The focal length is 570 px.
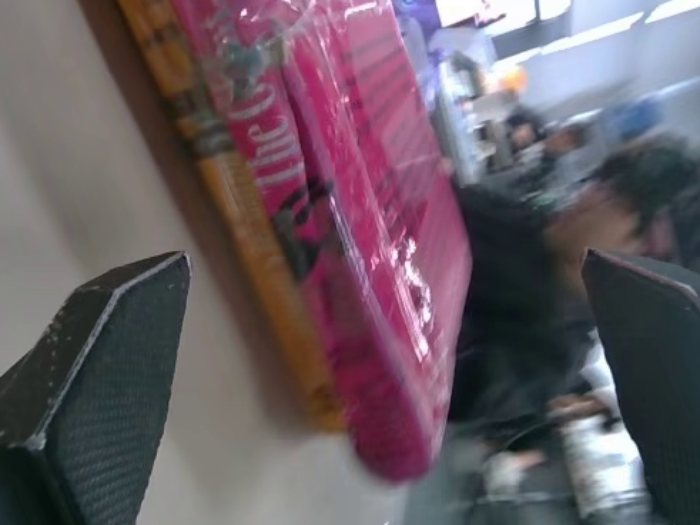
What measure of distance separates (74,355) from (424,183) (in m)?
0.21

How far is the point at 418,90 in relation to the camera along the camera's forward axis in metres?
0.29

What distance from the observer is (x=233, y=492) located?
0.553 ft

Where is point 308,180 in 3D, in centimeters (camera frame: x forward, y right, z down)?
(15.4, -1.1, -2.3)

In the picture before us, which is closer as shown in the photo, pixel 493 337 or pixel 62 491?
pixel 62 491

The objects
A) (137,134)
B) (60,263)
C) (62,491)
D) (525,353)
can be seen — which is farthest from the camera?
(525,353)

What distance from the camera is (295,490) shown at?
20.4cm

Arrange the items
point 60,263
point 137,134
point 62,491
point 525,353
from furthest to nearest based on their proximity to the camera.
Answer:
point 525,353 > point 137,134 > point 60,263 > point 62,491

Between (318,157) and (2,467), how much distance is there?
0.366 ft

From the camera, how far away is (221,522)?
0.16m

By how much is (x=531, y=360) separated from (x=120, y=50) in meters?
0.82

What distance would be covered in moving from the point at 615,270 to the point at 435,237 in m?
0.16

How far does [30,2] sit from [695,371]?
6.36 inches

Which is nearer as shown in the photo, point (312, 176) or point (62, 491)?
point (62, 491)

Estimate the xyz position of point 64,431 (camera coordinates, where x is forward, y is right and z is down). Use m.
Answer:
(0.059, -0.030, 0.018)

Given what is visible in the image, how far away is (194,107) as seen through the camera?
165 millimetres

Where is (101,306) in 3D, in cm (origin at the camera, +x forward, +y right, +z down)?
(6.9, -3.1, 0.5)

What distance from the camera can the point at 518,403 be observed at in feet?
2.91

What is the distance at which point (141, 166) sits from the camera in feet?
0.53

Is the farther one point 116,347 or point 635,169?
point 635,169

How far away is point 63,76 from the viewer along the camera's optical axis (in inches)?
5.55

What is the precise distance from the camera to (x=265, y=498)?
0.18 m

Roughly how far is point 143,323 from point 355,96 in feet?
0.42
